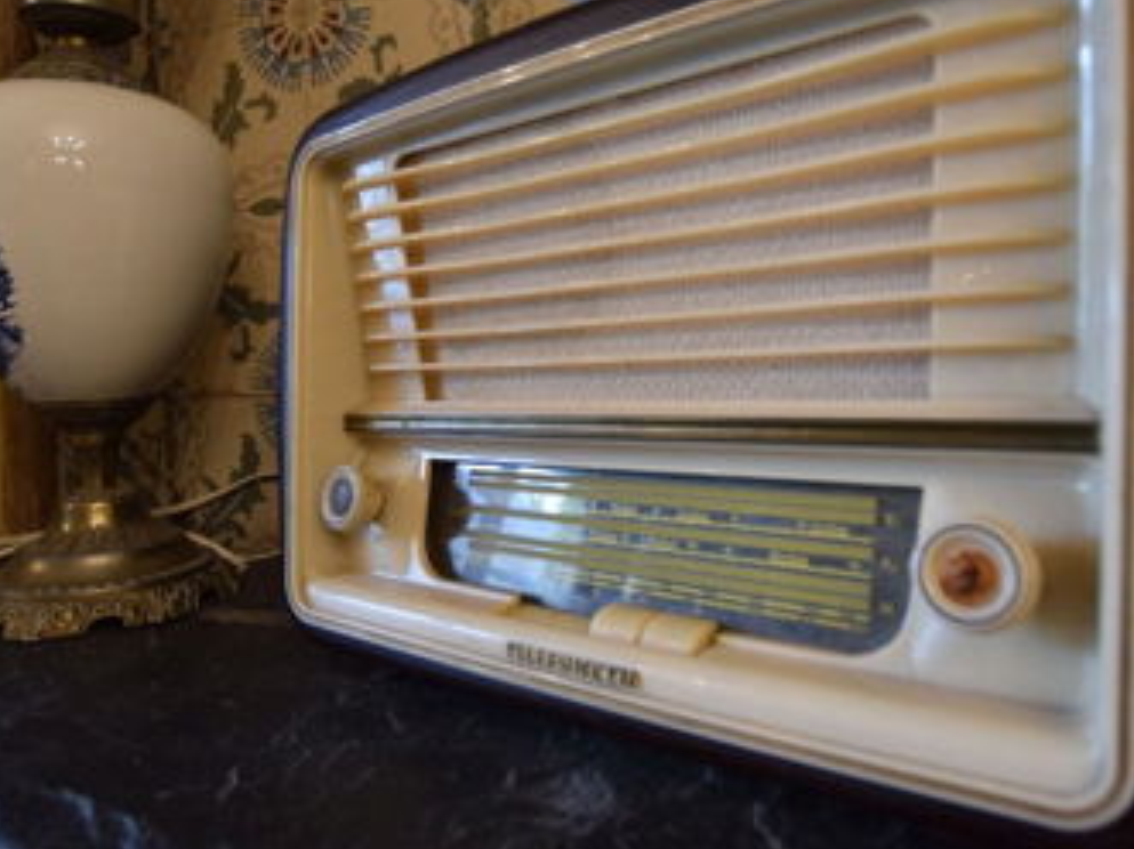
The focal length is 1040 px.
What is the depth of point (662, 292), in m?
0.37
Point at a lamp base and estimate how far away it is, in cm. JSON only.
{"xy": [94, 552], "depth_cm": 55.0}
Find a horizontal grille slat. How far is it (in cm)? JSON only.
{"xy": [741, 231], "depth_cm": 35.0}
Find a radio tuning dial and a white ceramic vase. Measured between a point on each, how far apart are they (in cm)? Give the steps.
Radio tuning dial: pixel (981, 576), depth: about 29.7 cm
White ceramic vase: pixel (73, 234), depth: about 51.3 cm
Offset across the image: about 38.2 cm
Depth offset = 51.3 - 29.7 = 21.6 cm
Total distance = sqrt(offset across the image^2 + depth offset^2) = sqrt(38.2^2 + 21.6^2) = 43.9 cm
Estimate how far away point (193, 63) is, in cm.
73.2
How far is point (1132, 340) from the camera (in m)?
0.27
